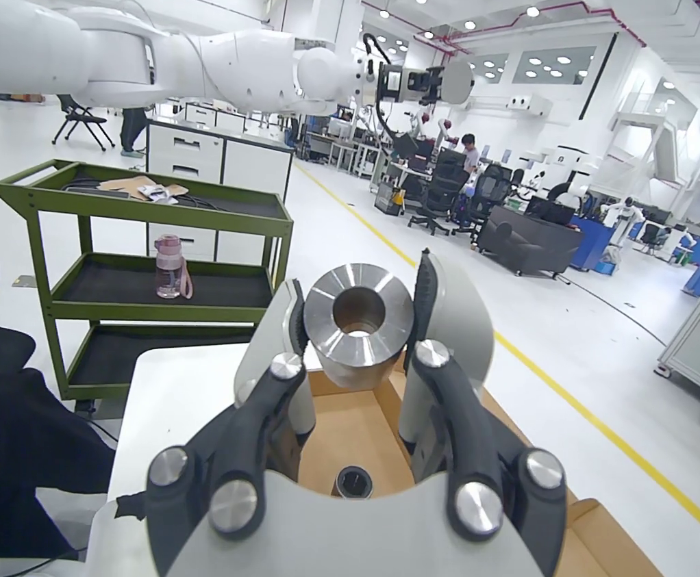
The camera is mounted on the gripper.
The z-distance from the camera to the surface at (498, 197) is 397.3 cm.
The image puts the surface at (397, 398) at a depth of 59.5 cm.
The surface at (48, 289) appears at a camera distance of 86.7 cm.
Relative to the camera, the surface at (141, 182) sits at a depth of 104.5 cm.
